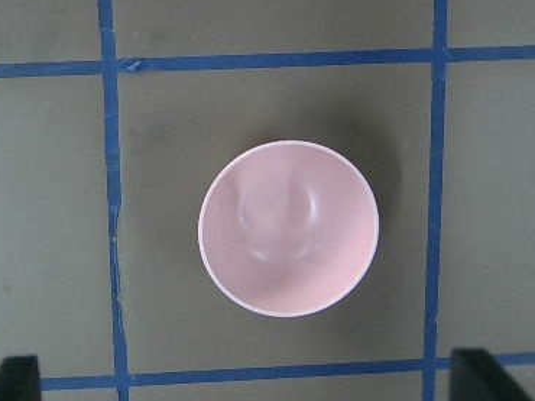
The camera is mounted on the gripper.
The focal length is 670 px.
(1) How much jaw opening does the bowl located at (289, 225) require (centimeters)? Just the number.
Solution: 11.9
